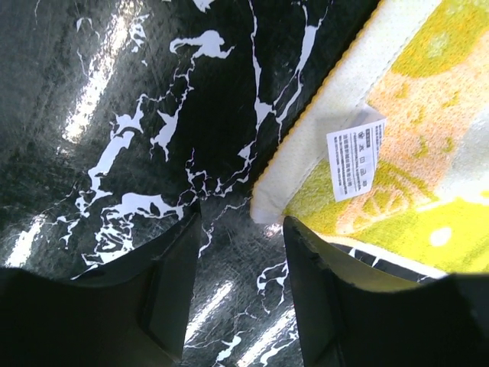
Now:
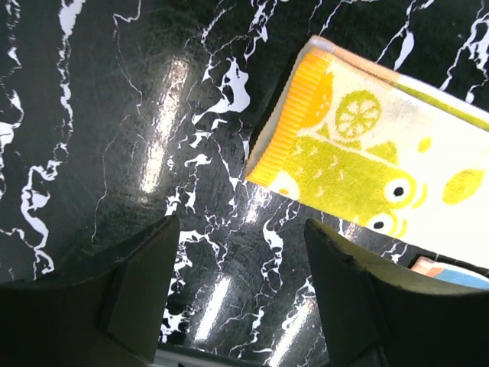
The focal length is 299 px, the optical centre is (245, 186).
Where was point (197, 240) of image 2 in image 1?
[160, 214]
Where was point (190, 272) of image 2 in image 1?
hidden
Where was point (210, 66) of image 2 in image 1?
out of view
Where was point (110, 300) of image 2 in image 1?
on the gripper
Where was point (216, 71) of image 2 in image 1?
out of view
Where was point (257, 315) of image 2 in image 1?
[229, 343]
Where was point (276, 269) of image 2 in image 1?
[281, 279]
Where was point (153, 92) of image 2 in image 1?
out of view
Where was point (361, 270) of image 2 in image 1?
on the gripper
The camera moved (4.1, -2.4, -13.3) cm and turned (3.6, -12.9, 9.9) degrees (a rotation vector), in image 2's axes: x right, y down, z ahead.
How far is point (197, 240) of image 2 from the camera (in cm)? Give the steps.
Match in image 1: (160, 214)
Lens distortion: small
With the camera's turn undone = (160, 214) rotated by (-3.6, 12.9, -9.9) degrees = (236, 240)
Disparity in x = 236 - 197 = 39 px
Pixels from centre = 236 - 245 = -9 px
Depth = (focal length * move right - pixels from centre * move ahead) / disparity = (299 * 4.1 - (-9) * (-13.3)) / 39 = (1225.9 - 119.7) / 39 = 1106.2 / 39 = 28.4 cm
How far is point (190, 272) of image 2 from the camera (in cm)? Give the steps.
Match in image 1: hidden, so can't triangulate
Estimated depth ≈ 30.1 cm
